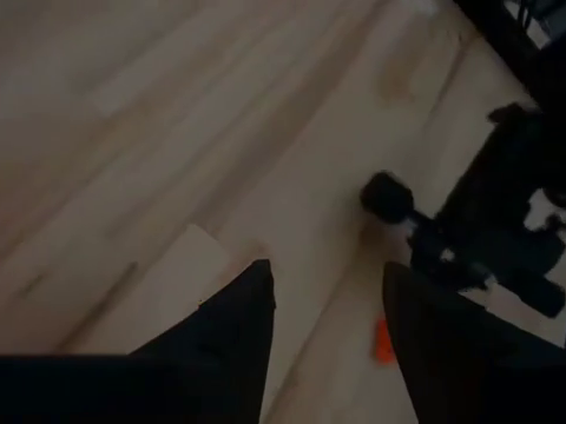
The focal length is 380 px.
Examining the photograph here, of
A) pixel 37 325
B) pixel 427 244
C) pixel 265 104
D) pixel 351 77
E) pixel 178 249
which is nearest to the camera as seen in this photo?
pixel 37 325

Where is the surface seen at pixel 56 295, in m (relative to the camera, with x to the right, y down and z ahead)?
(-0.145, 0.053, 0.247)

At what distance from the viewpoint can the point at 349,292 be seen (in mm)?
349

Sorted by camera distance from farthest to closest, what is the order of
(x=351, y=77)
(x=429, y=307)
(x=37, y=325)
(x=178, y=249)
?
(x=351, y=77) → (x=178, y=249) → (x=37, y=325) → (x=429, y=307)

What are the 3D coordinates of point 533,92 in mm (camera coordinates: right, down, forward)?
(407, -195, 600)

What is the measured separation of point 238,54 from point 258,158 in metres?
0.105

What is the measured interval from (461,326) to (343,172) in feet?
1.059

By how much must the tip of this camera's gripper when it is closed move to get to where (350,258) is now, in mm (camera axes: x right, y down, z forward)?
(50, 24, 251)

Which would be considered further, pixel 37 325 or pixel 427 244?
pixel 427 244

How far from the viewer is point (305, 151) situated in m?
0.368

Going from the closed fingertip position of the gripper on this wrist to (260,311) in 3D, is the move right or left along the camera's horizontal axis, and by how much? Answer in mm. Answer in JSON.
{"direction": "left", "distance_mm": 19}

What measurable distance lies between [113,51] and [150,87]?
0.038 meters

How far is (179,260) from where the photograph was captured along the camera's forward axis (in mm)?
288

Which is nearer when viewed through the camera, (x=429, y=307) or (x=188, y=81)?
(x=429, y=307)

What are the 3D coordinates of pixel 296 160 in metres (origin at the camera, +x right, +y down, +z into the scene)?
(0.013, -0.048, 0.360)

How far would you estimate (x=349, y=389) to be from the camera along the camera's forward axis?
0.323 metres

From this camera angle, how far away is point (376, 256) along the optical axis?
1.227 ft

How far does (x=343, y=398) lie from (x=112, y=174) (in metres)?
0.258

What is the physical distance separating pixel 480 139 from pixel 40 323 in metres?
0.526

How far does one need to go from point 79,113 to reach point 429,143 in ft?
1.216

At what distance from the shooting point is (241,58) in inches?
14.24

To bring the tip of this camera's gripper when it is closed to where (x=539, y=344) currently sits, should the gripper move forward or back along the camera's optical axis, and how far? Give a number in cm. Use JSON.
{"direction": "back", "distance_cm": 4.8}

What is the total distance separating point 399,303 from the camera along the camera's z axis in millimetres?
92

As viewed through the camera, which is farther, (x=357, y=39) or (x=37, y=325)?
(x=357, y=39)

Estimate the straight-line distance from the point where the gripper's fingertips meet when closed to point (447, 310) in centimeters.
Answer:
3.9

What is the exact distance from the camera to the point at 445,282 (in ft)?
1.074

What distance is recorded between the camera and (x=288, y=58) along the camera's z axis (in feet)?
1.276
